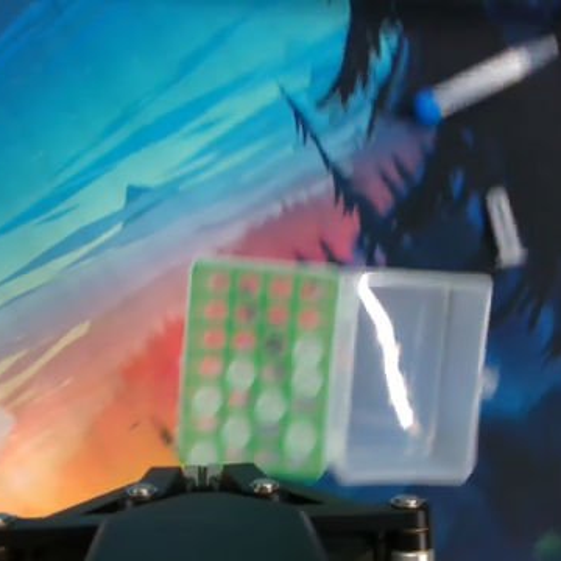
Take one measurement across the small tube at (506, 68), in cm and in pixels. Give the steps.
Real span ≈ 11.1 cm
Edges: (416, 114), (556, 44)
Apparent span = √((556 - 416)² + (114 - 44)²) = 157 px
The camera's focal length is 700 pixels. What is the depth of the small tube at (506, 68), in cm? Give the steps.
Depth = focal length · real span / apparent span = 700 · 11.1 / 157 = 49.5 cm
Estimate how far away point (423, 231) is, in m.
0.521
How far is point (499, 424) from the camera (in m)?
0.531
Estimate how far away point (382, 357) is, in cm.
49.0
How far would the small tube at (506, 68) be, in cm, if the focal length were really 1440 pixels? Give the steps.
Depth = focal length · real span / apparent span = 1440 · 11.1 / 157 = 101.8 cm
